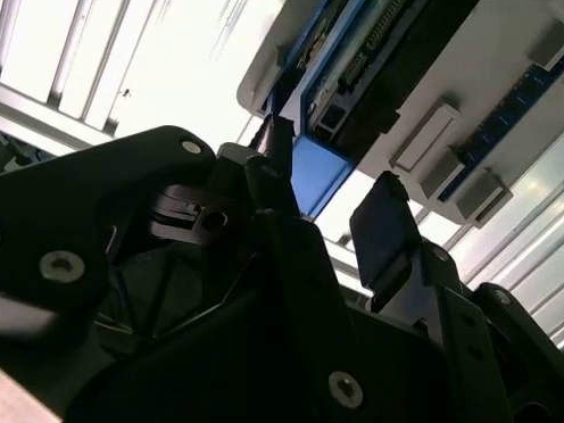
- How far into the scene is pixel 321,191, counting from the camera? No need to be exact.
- Close to 16 cm.
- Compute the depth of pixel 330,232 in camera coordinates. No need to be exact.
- Pixel 330,232 sits about 37 cm away.
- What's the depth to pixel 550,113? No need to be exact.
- It's about 30 cm away.
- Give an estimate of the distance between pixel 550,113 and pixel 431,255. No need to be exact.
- My estimate is 24 cm.
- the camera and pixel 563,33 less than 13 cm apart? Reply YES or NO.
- NO
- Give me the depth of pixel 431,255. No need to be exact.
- 12 cm from the camera.
